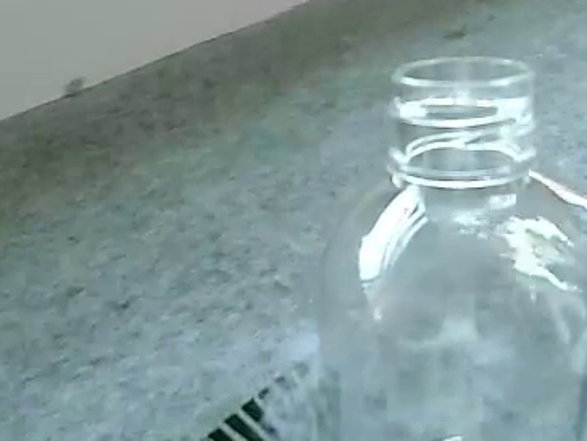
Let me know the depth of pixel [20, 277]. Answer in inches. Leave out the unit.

13.3

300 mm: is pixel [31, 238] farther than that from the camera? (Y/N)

Y

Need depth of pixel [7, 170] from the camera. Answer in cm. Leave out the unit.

41.5

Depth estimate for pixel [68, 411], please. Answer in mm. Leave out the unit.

270

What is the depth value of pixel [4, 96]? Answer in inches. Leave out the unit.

18.2

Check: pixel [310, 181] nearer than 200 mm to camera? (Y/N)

N

